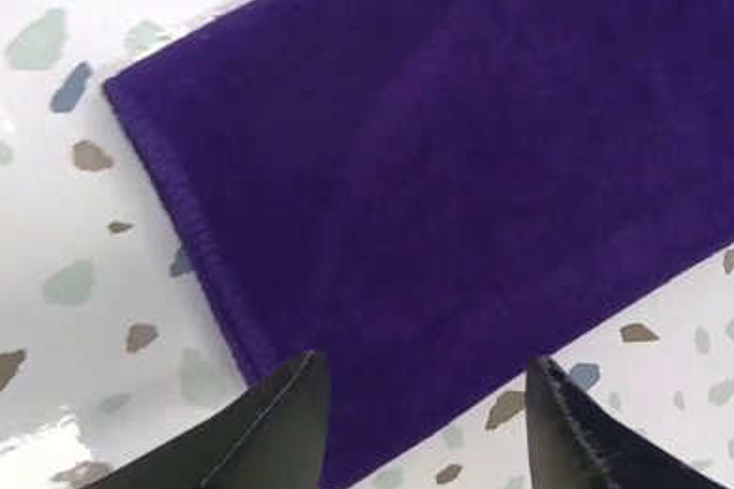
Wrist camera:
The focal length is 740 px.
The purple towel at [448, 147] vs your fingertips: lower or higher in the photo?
In the photo, the purple towel at [448, 147] appears higher than the fingertips.

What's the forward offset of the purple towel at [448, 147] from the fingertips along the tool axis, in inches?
Around 4.3 in forward.

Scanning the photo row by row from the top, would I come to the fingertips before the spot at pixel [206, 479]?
Yes.

